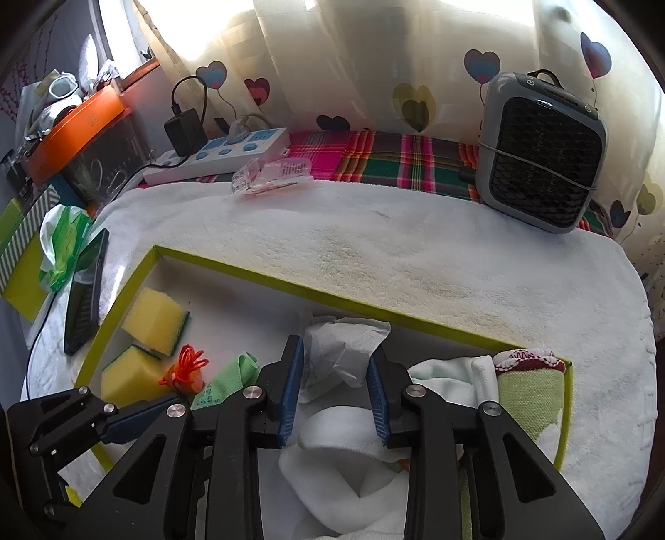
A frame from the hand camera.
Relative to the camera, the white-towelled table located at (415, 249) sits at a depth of 17.7 cm.
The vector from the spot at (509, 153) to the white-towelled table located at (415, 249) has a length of 11.4 cm.
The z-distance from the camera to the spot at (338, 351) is 10.6 cm.
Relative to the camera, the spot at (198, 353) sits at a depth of 12.0 cm.
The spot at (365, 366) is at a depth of 10.1 cm.
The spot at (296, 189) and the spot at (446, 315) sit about 17.0 cm from each other.
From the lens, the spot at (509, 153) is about 14.7 cm away.
